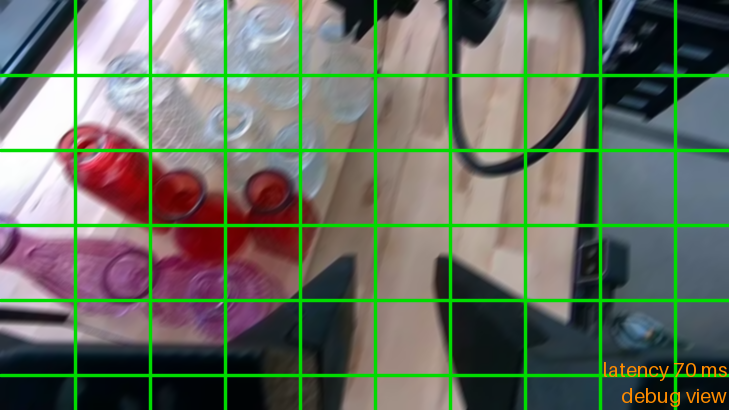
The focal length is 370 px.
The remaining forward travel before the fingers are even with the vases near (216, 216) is 202 millimeters.
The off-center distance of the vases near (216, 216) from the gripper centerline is 142 millimeters to the left.
